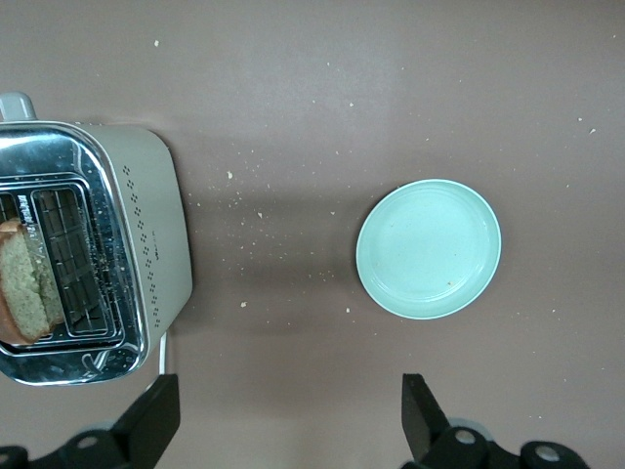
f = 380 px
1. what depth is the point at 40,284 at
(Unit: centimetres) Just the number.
33.9
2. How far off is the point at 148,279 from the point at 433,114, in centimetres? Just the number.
39.3
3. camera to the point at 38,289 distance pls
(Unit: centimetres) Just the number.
33.8
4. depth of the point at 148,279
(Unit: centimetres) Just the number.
37.3
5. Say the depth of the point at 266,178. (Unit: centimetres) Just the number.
50.2
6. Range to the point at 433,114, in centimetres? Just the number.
48.8
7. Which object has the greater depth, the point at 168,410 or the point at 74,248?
point at 74,248
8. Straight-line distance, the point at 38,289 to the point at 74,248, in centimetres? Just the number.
4.6
